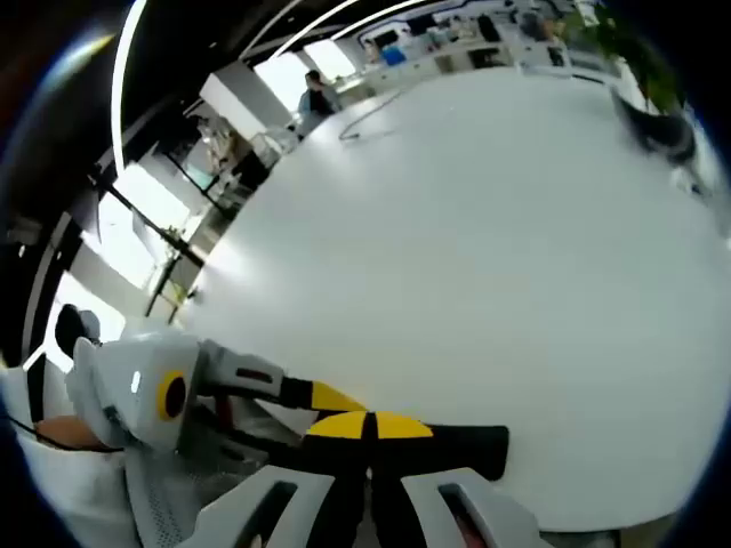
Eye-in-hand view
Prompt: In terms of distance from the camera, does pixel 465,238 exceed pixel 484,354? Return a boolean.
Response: true

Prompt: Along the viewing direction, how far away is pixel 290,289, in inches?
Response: 12.6

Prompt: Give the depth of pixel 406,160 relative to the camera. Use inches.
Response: 13.8

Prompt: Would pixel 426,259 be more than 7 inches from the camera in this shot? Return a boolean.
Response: true

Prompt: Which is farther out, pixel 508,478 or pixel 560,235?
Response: pixel 560,235

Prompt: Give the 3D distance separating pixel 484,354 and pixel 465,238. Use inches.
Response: 4.6

